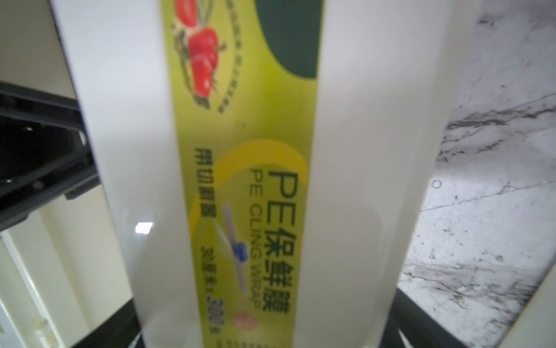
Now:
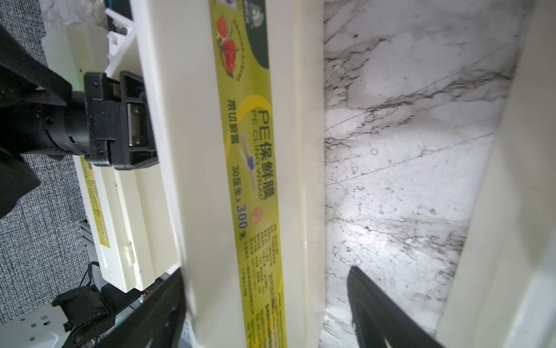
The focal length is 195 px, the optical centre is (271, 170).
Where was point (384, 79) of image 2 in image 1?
[471, 84]
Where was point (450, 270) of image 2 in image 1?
[504, 319]
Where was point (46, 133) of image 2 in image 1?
moved
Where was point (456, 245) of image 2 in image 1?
[519, 294]
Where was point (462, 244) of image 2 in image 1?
[529, 294]
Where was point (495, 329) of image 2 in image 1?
out of view
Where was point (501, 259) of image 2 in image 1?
out of view
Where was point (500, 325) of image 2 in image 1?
out of view
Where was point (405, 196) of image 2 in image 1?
[468, 239]
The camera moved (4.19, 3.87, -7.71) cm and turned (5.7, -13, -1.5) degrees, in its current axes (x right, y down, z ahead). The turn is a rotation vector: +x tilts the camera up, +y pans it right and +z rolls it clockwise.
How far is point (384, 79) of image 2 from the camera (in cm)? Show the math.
Match in image 1: (471, 84)
Lens distortion: small, but non-square pixels can throw off triangulation
Depth by eye ≈ 16.2 cm
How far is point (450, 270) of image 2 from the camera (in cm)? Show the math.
Match in image 1: (504, 319)
Lens distortion: small, but non-square pixels can throw off triangulation
Depth by eye ≈ 16.8 cm
